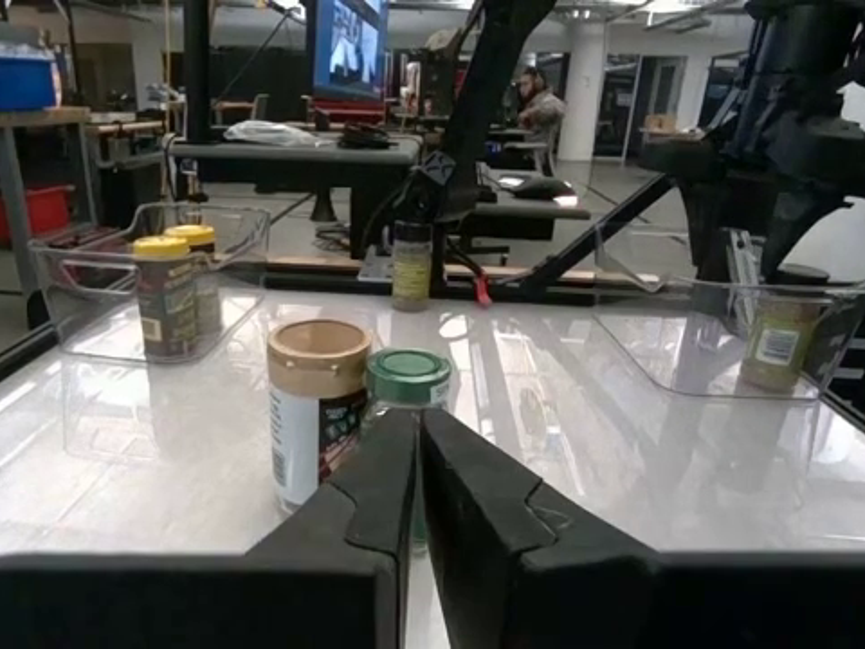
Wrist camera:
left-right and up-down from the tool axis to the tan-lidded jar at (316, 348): left 3.7 cm, down 6.2 cm
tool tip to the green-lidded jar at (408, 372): 17.9 cm
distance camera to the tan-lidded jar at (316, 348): 32.0 cm
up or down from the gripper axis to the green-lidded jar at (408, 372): down
